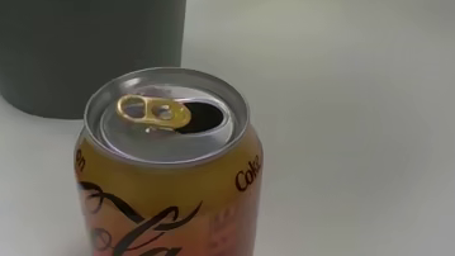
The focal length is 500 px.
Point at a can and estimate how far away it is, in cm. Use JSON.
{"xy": [169, 186], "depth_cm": 14.9}
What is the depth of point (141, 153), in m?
0.152
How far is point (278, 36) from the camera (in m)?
0.476
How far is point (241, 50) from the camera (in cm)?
45.8
